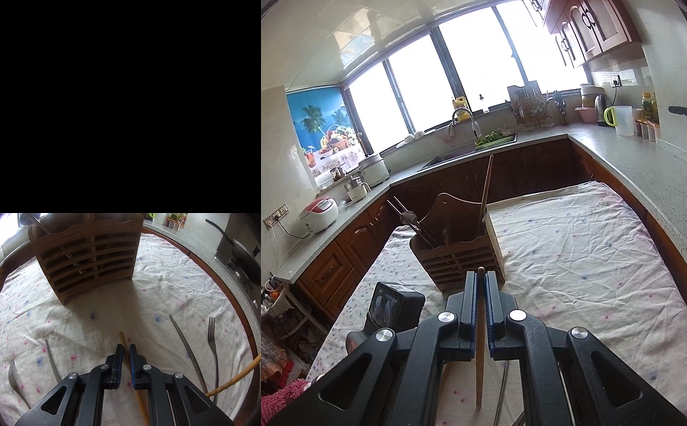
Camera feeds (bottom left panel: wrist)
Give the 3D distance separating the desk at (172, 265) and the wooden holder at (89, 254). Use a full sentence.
The segment joining the desk at (172, 265) and the wooden holder at (89, 254) has a length of 23.6 cm.
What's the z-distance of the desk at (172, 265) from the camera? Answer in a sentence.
The distance between the camera and the desk at (172, 265) comes out to 25.2 cm.
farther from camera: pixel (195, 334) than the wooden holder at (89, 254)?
Yes
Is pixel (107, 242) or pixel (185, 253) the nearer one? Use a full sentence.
In the comparison between pixel (107, 242) and pixel (185, 253), the closer to the camera is pixel (107, 242).
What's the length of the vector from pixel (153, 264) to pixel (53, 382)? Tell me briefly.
Going straight from pixel (153, 264) to pixel (53, 382) covers 31.2 cm.
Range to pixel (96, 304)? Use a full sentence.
Relative to the camera, pixel (96, 304) sits at a depth of 15.2 cm.
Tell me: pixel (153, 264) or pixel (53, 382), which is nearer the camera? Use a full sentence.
Weighing pixel (153, 264) against pixel (53, 382) for camera distance, the nearer is pixel (53, 382).
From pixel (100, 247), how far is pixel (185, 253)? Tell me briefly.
Going straight from pixel (100, 247) to pixel (185, 253) covers 45.8 cm.
